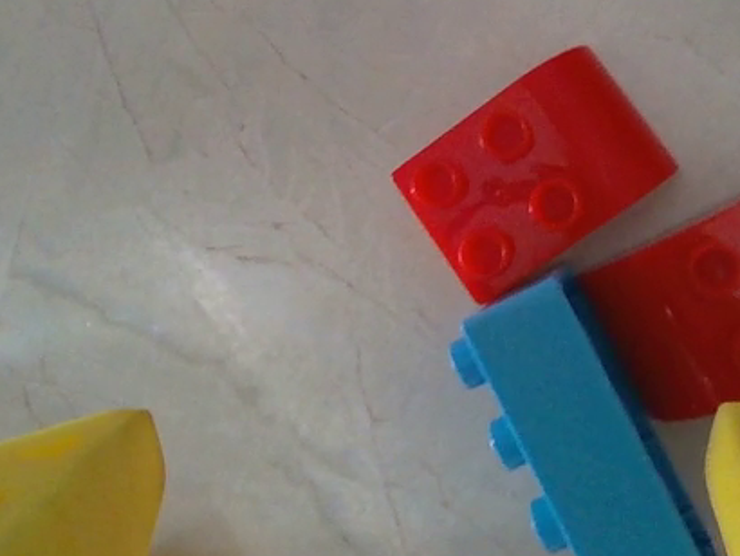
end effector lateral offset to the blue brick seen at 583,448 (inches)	1.0 right
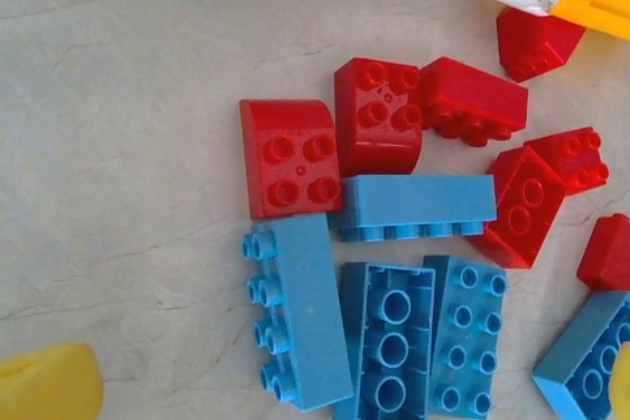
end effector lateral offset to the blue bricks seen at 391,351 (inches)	0.6 right
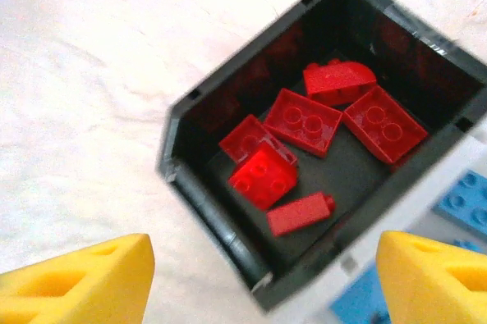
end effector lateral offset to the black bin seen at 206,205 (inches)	1.4 left
